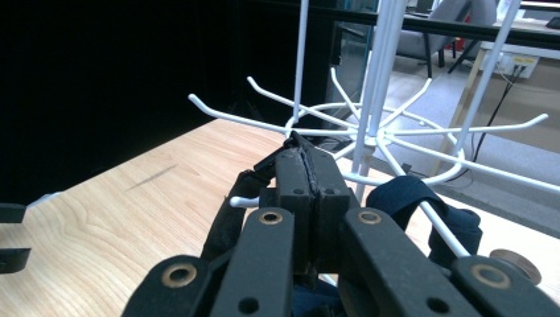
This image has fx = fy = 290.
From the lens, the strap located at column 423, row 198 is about one hundred thirteen millimetres away.
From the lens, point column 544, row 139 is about one thousand one hundred fifty-three millimetres away.
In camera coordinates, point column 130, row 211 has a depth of three hundred ninety-two millimetres.
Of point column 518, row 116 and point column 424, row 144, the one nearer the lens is point column 518, row 116.
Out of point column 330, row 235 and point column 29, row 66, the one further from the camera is point column 29, row 66.
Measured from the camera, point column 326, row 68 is one thousand three hundred ninety-six millimetres away.
